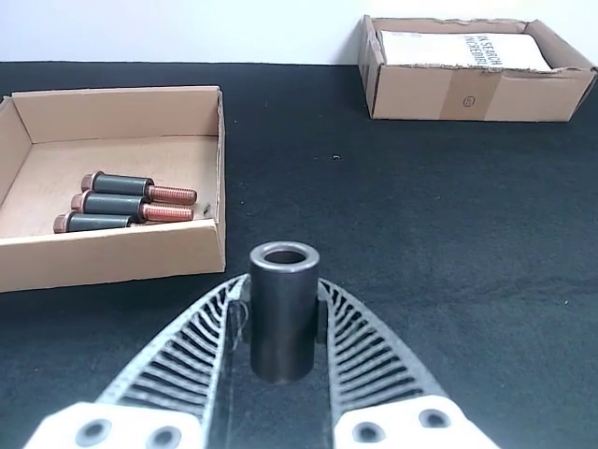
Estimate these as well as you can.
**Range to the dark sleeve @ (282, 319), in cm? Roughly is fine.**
12 cm

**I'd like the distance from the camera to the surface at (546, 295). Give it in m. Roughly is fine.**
0.25 m

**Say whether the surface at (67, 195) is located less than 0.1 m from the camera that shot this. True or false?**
false

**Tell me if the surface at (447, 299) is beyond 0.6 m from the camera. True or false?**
false

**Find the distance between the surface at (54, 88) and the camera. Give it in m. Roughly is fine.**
0.43 m

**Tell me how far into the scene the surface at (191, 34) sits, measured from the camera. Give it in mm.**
439 mm

